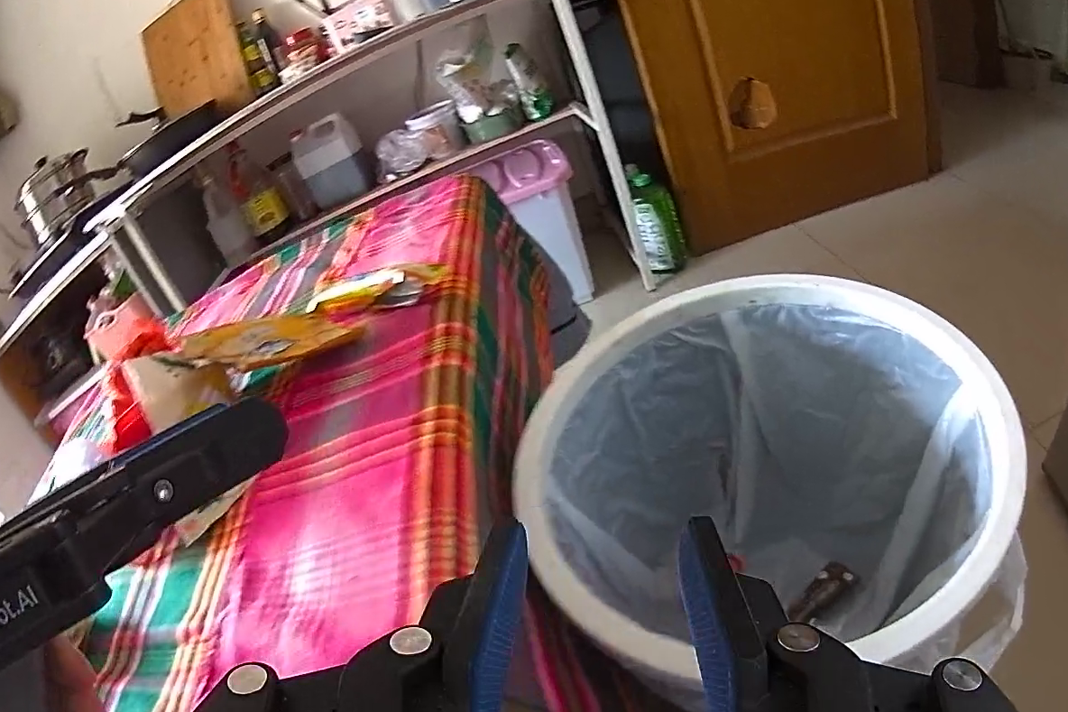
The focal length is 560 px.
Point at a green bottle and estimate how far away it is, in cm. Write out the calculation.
Pixel: (657, 224)
Endpoints: (642, 171), (673, 273)
Size in the image = √((673 - 642)² + (273 - 171)²) = 107 px
Physical size ≈ 23.7 cm
Distance = focal length × physical size / size in the image = 560 × 23.7 / 107 = 124.0 cm
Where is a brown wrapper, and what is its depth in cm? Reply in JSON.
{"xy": [824, 589], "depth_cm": 34.4}
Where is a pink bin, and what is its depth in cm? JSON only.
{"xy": [539, 215], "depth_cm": 107.7}
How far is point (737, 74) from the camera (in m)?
1.016
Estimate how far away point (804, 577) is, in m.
0.367
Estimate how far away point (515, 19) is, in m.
1.125
